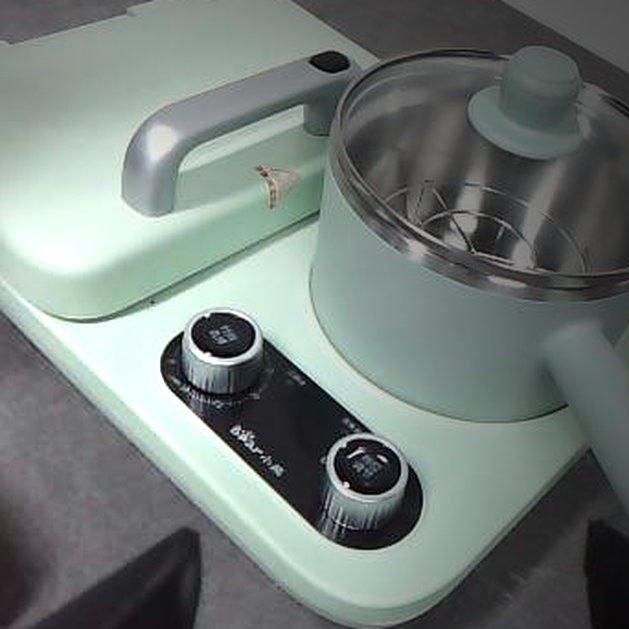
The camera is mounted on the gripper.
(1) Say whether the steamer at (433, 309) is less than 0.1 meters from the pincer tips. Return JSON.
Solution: {"result": false}
